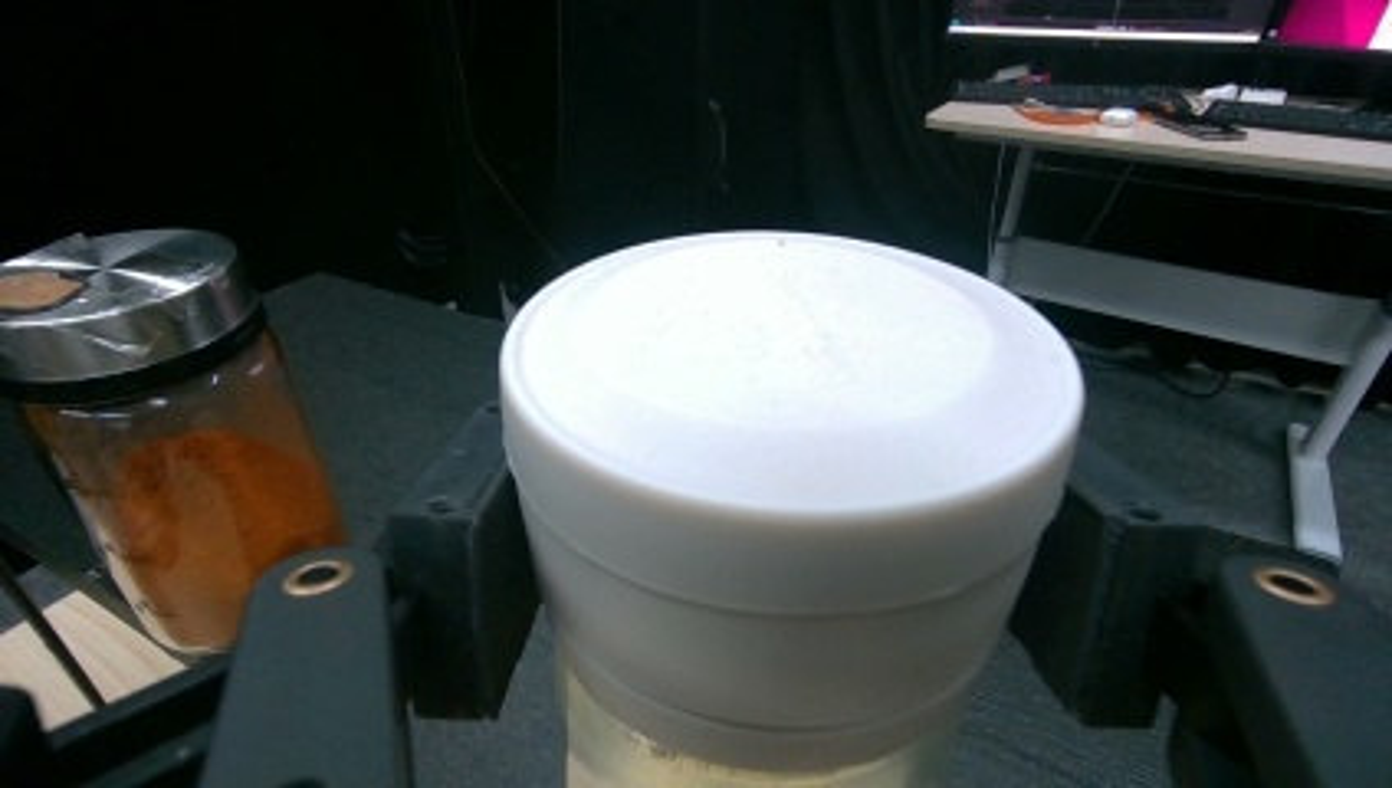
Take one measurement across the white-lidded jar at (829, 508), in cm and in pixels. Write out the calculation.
Physical size: about 5.1 cm
Edge pixels: (523, 508), (1055, 508)
Size in the image = 1055 - 523 = 532 px
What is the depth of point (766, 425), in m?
0.064
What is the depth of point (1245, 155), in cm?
122.0
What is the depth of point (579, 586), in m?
0.068
